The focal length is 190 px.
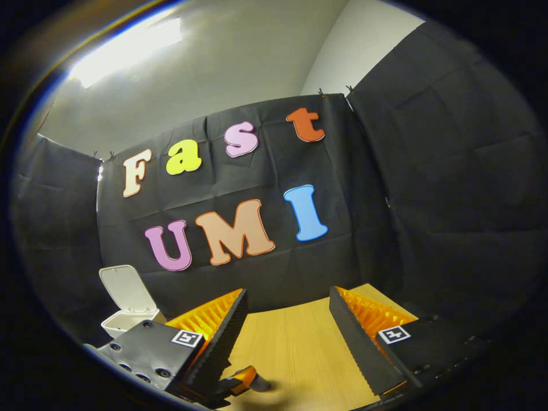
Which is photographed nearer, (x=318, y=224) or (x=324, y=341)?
(x=324, y=341)

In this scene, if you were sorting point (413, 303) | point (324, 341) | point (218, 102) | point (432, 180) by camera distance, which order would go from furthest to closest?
point (218, 102)
point (413, 303)
point (432, 180)
point (324, 341)

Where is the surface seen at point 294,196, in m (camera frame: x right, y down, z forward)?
(0.101, -0.055, 0.929)

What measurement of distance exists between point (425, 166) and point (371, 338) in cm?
87.4

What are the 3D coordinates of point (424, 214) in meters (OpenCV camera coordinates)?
(0.695, 0.027, 0.665)

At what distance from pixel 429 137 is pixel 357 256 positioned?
758mm

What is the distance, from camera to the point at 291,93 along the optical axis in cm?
226.8

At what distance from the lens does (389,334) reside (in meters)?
0.057

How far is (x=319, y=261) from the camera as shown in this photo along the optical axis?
0.876 metres

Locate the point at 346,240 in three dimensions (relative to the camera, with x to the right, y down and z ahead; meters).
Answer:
(0.369, 0.195, 0.884)

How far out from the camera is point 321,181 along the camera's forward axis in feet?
3.090

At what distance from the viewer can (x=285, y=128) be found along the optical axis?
1.003m

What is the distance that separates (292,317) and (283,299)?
0.134 metres

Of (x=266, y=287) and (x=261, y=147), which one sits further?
(x=261, y=147)

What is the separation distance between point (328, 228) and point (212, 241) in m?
0.598

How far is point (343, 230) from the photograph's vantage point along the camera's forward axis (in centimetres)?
89.1

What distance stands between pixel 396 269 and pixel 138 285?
124.6cm

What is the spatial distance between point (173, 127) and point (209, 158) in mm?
457

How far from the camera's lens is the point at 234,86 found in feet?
5.714

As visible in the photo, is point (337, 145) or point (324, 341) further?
point (337, 145)

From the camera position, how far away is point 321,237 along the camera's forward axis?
2.932 feet

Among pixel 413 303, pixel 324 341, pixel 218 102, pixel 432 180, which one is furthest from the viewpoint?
pixel 218 102

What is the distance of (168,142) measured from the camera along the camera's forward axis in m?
1.039
